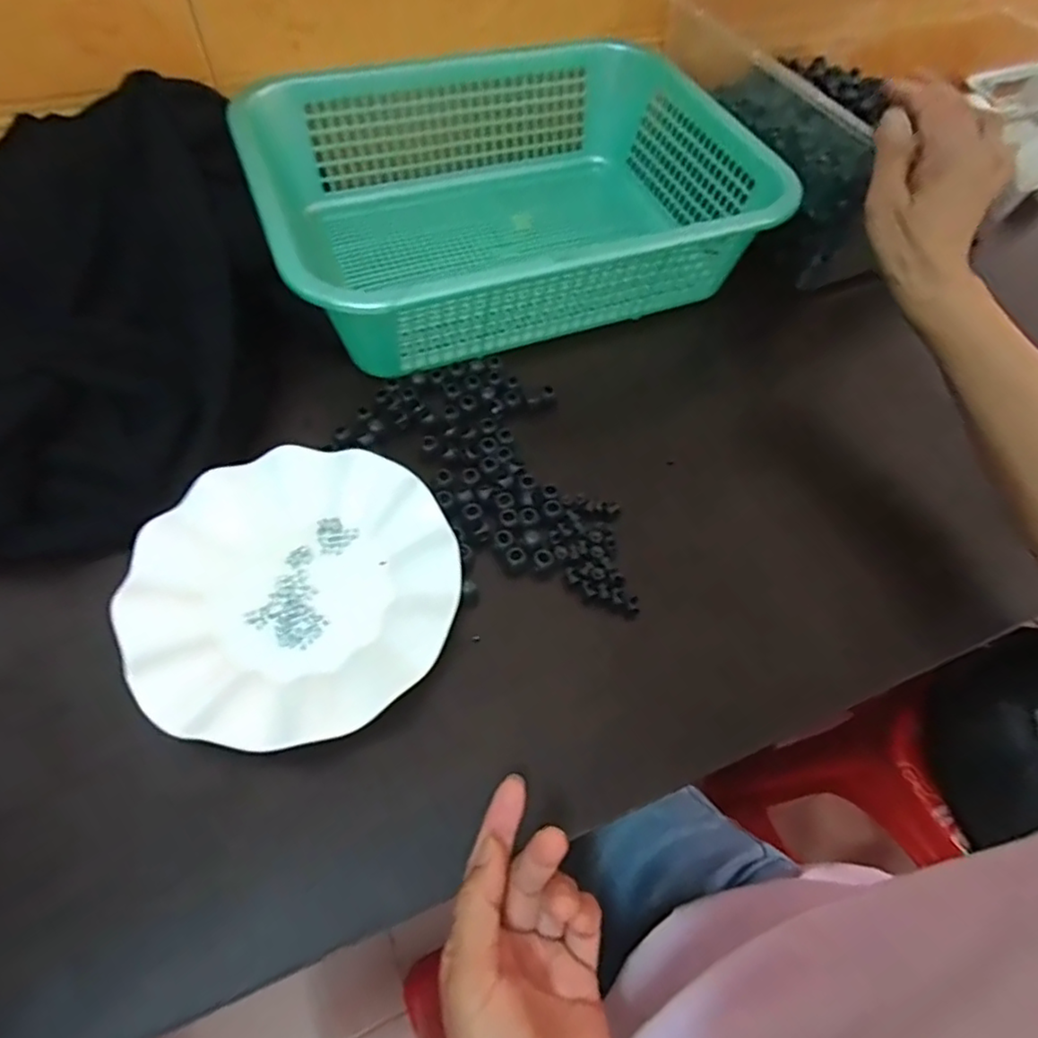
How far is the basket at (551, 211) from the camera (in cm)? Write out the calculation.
Edge pixels: (271, 258), (762, 142)
Physical size ≈ 41.9 cm
Apparent size = √((762 - 271)² + (258 - 142)²) = 505 px
Focal length ≈ 620 px
Depth = focal length × physical size / apparent size = 620 × 41.9 / 505 = 51.4 cm
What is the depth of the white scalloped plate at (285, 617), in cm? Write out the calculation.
Edge pixels: (111, 598), (461, 598)
Physical size ≈ 20.7 cm
Apparent size = 461 - 111 = 350 px
Depth = focal length × physical size / apparent size = 620 × 20.7 / 350 = 36.7 cm
